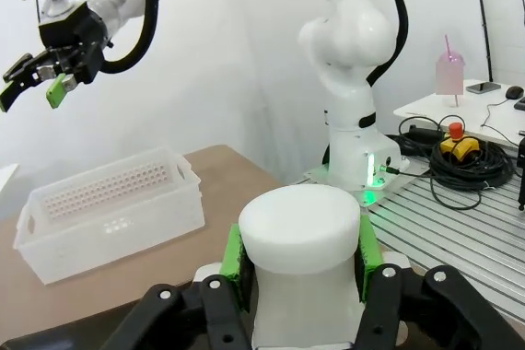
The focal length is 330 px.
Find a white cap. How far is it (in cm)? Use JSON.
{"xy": [298, 228], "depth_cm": 12.1}
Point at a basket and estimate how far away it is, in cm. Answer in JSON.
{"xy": [106, 228], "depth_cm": 38.2}
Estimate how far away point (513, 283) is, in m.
0.411
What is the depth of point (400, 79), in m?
1.791
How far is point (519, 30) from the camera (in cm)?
186.4
